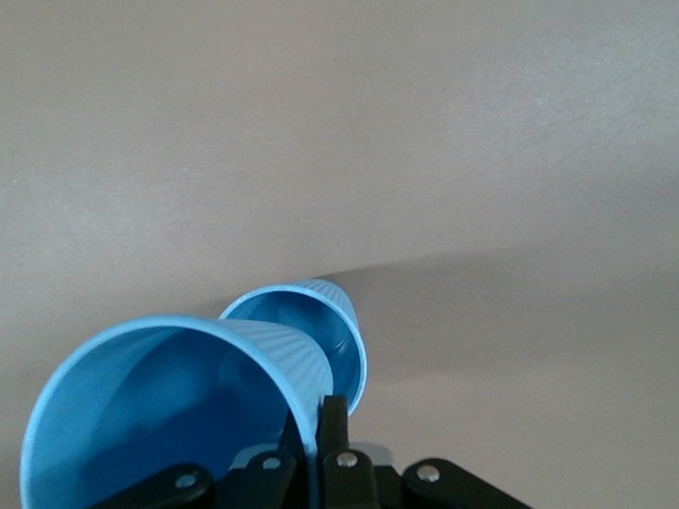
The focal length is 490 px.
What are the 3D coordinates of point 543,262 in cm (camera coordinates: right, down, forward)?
(14.1, 0.6, 33.3)

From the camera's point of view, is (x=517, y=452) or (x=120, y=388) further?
(x=517, y=452)

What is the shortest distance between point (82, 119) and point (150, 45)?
7.4 centimetres

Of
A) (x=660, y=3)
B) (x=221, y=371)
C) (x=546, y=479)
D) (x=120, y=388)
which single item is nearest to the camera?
(x=120, y=388)

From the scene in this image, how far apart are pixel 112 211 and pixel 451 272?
0.830ft

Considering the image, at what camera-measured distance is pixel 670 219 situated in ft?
1.05

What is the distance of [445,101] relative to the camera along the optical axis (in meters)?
0.33

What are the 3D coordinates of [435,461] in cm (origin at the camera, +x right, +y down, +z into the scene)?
(2.2, 4.8, 11.3)

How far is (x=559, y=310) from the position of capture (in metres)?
0.34

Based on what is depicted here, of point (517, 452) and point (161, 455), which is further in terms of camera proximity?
point (517, 452)

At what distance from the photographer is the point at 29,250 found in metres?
0.38

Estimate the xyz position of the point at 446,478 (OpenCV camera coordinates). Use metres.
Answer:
(0.024, 0.049, 0.107)

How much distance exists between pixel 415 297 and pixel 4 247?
0.32m

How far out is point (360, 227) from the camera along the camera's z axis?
0.35 m

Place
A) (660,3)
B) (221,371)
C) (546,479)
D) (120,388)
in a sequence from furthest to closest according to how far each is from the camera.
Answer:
(546,479), (660,3), (221,371), (120,388)

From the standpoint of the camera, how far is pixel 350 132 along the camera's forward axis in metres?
0.34

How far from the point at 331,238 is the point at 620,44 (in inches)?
9.10

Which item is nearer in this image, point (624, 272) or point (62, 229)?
point (624, 272)

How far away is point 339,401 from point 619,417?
0.28 metres

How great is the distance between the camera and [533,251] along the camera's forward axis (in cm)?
33.3

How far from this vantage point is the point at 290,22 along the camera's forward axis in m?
0.33

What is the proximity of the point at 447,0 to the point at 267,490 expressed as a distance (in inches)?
12.51

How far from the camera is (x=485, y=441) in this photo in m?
0.35
